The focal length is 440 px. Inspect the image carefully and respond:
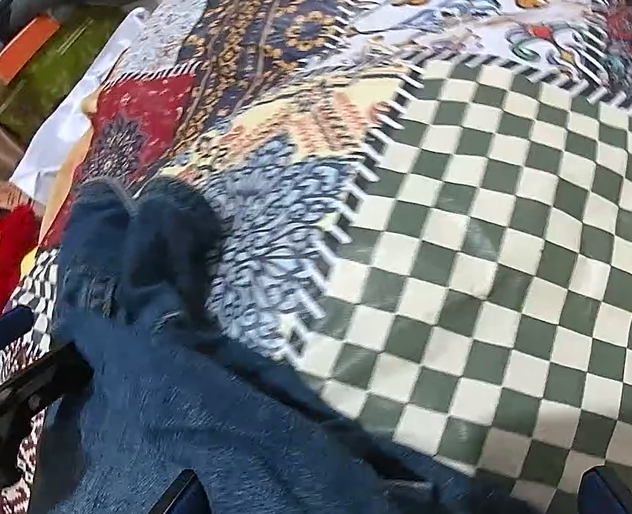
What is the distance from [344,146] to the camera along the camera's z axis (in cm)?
19.6

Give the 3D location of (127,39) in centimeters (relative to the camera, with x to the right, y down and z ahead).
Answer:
(-37.9, -43.4, 72.4)

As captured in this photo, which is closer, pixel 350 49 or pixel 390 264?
pixel 390 264

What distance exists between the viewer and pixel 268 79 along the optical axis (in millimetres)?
339

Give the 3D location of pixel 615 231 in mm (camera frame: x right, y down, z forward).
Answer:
(118, -16, 147)

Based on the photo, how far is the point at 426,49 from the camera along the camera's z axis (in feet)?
0.703

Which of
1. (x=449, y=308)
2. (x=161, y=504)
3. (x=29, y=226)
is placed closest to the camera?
(x=161, y=504)

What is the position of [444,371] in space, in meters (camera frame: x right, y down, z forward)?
(0.044, 0.039, 0.144)

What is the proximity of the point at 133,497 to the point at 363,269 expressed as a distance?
0.382 ft

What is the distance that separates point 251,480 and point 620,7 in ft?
1.118

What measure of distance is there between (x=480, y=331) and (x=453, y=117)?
9.7 centimetres

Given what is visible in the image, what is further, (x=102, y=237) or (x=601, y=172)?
(x=102, y=237)

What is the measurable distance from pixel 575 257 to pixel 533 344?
0.040m

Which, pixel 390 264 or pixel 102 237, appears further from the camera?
pixel 102 237

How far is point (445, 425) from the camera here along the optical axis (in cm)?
13.5

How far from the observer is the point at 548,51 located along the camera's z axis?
0.188 meters

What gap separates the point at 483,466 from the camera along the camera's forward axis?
0.126 meters

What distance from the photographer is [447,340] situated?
14.8cm

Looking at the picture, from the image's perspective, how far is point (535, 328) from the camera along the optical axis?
143 millimetres

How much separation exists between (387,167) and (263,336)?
86 millimetres

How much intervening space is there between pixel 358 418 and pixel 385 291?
4.8 centimetres

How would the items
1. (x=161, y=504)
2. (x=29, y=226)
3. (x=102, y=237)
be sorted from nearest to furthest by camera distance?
1. (x=161, y=504)
2. (x=102, y=237)
3. (x=29, y=226)

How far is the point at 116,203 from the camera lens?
0.204 m
